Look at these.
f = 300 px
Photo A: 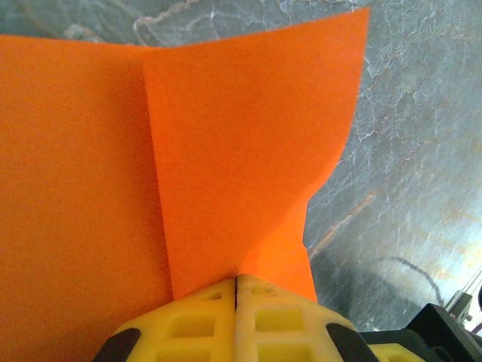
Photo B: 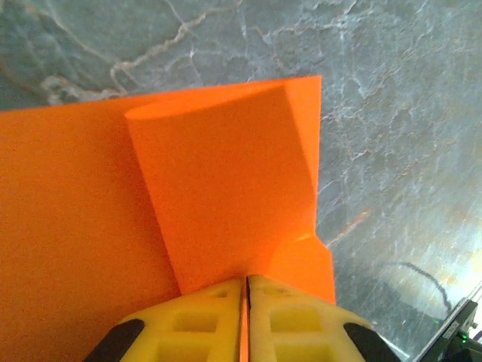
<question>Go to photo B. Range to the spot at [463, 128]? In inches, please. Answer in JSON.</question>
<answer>{"estimate_in": 8.1}</answer>
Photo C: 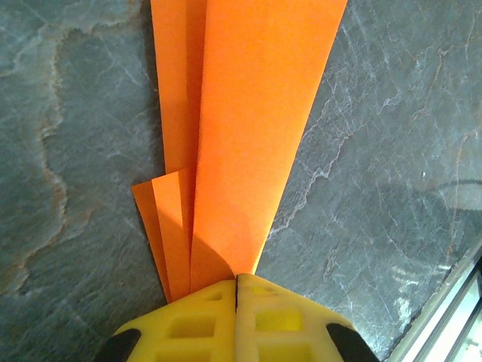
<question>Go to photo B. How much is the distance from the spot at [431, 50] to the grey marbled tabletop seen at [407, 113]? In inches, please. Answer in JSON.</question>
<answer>{"estimate_in": 1.3}</answer>
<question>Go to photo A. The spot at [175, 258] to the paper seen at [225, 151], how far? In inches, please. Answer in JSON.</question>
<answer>{"estimate_in": 1.2}</answer>
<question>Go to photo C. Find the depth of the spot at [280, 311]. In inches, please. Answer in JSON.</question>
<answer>{"estimate_in": 2.8}</answer>
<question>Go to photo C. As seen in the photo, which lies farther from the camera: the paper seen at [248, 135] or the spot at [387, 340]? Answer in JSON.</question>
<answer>{"estimate": "spot at [387, 340]"}</answer>
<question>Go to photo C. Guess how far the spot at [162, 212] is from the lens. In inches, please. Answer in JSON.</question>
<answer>{"estimate_in": 3.1}</answer>
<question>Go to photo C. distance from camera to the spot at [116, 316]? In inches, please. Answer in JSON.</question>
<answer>{"estimate_in": 2.9}</answer>
